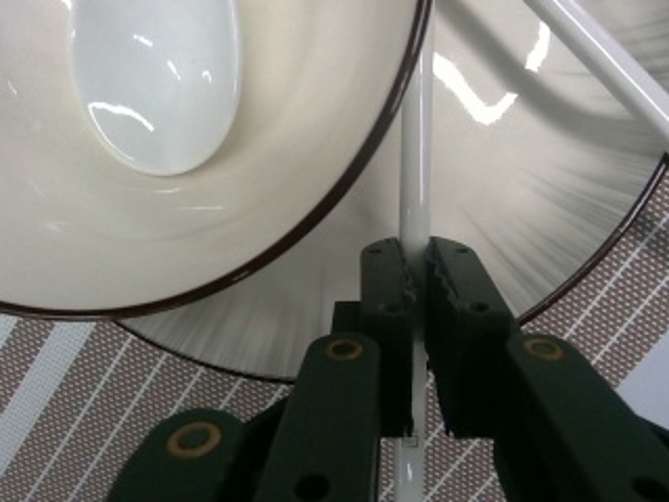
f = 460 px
(1) Of the spot at (61,362) and the spot at (220,314), which one is farther from the camera?
Solution: spot at (61,362)
(2) Of the spot at (467,371) and the spot at (233,331), which one is farther from the camera?
Solution: spot at (233,331)
(3) Of the spot at (494,51) and the spot at (450,291), which one is farther from the camera?
Solution: spot at (494,51)
(4) How far from the spot at (450,291) is the spot at (494,51) in inches?
Solution: 3.0
(5) Could you estimate how far the spot at (368,203) is from the camera in inches?
Solution: 5.3
